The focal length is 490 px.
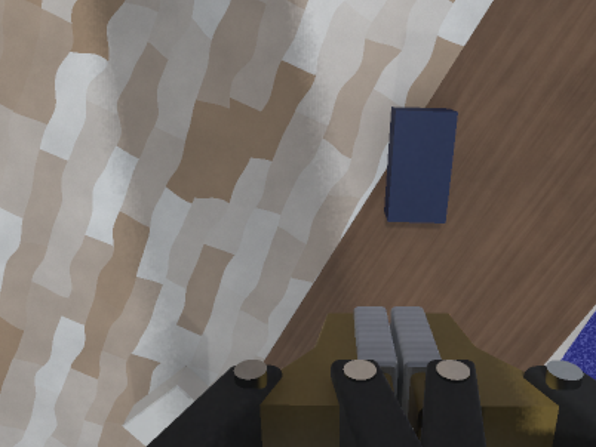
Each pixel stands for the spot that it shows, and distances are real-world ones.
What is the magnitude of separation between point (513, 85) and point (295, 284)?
0.714 feet

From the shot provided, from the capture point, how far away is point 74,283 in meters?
0.400

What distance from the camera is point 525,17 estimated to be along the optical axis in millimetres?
315

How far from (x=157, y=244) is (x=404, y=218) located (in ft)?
0.623

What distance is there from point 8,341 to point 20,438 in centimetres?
10.2

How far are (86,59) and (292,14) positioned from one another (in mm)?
146

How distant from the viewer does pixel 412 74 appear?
13.07 inches

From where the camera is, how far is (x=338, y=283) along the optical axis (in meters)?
0.386

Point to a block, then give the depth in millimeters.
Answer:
(420,165), 327 millimeters

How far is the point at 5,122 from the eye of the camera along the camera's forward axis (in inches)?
14.22

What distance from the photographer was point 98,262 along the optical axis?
0.393 m

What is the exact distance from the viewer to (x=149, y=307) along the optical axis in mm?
403

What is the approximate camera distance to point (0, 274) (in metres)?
0.402

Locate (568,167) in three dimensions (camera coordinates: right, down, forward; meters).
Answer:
(0.197, -0.040, 0.345)

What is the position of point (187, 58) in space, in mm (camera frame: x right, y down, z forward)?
(-76, -114, 338)
